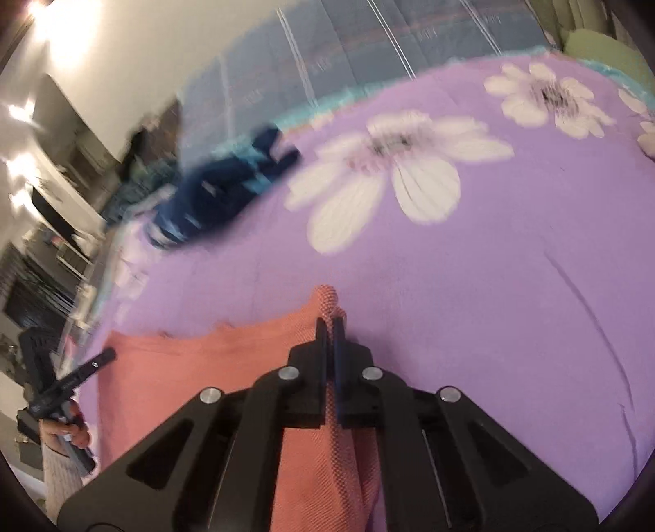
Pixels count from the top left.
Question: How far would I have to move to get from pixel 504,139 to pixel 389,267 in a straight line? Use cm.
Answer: 19.0

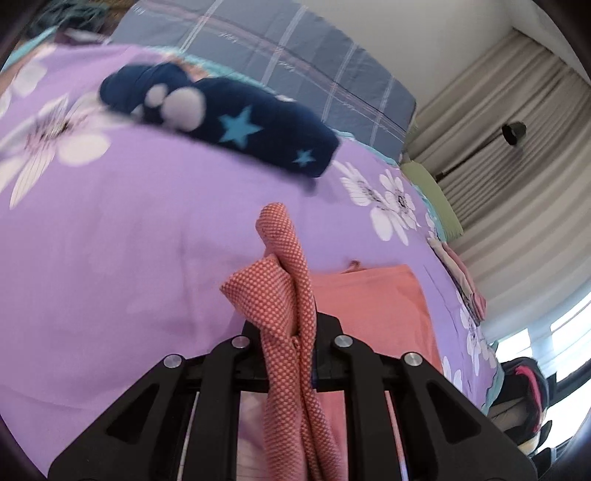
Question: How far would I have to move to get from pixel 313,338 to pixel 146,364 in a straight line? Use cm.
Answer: 11.5

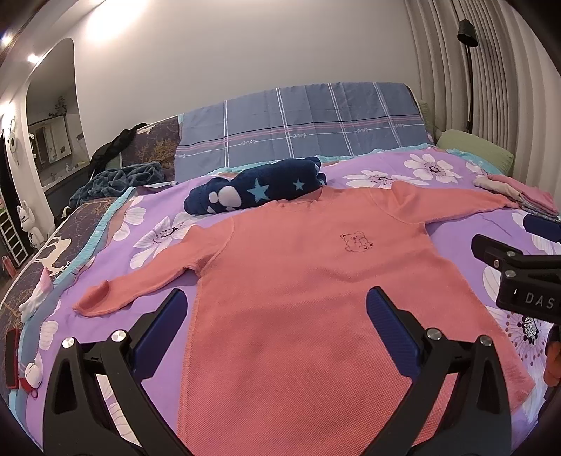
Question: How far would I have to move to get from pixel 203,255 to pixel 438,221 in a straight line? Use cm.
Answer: 42.6

